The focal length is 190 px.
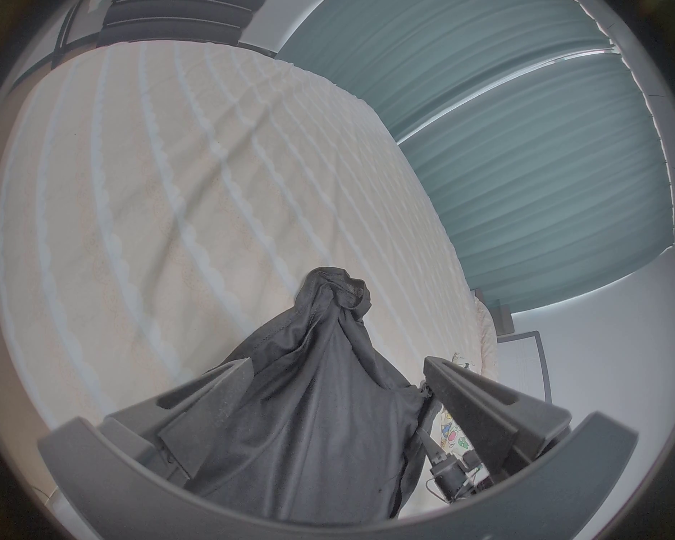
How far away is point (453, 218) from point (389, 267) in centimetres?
125.9

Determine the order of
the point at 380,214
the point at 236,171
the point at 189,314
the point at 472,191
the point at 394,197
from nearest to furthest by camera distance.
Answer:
the point at 189,314 < the point at 236,171 < the point at 380,214 < the point at 394,197 < the point at 472,191

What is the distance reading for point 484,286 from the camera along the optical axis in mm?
1426

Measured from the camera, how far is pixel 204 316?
14.9cm

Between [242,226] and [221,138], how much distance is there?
0.144m

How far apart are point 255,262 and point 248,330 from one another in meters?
0.075

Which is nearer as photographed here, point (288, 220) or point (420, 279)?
point (288, 220)

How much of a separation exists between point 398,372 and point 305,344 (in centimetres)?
21.1

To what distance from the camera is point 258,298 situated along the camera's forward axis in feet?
0.630

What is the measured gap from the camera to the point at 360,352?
0.261 metres

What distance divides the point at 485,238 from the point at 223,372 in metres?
1.708

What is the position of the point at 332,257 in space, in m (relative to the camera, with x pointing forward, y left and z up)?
(0.292, 0.007, 0.020)

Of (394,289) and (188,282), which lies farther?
(394,289)

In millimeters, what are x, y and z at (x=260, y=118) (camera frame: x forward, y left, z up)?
(265, 139, 275)

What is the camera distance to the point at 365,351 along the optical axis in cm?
26.6

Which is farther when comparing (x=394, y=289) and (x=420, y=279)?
(x=420, y=279)

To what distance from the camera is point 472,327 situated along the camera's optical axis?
0.889m

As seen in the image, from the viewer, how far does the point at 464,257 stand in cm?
140.1

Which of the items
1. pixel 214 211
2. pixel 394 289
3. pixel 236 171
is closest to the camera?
pixel 214 211

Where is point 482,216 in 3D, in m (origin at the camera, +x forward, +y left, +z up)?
(1.170, -1.094, 0.403)

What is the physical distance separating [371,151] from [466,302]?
3.012 feet

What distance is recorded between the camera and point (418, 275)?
518 mm

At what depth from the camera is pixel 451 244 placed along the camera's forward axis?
1061mm
